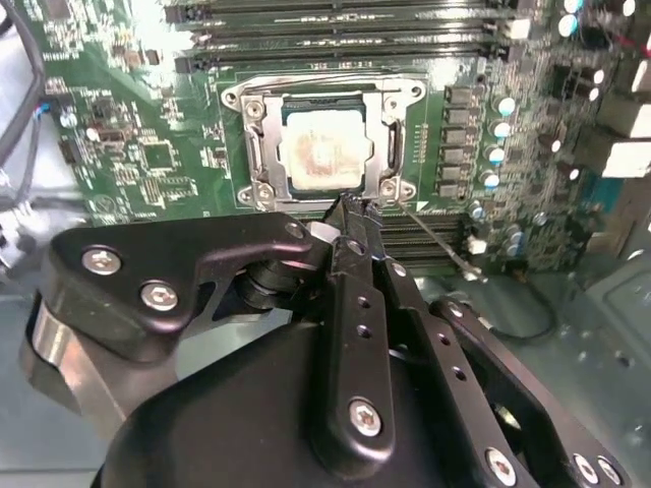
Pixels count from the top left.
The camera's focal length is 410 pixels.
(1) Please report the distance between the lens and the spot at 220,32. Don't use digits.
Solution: Nineteen centimetres.
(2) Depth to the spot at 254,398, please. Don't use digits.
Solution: Six centimetres.
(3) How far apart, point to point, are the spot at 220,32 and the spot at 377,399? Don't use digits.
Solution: Eighteen centimetres.
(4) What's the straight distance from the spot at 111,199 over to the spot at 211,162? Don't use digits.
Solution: Seven centimetres.
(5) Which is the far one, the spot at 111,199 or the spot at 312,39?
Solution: The spot at 111,199.
